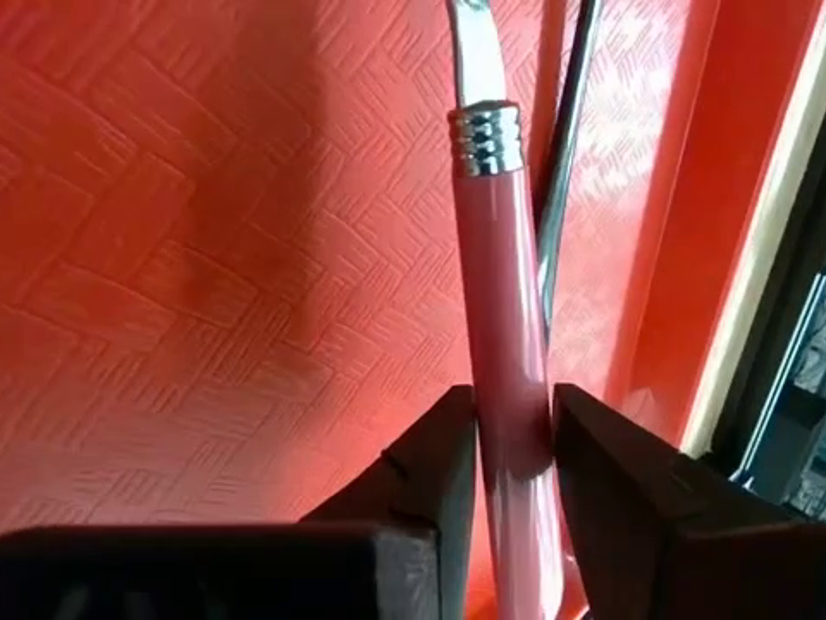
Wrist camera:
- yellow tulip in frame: N
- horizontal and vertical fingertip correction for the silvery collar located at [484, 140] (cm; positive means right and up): [-0.8, 5.1]
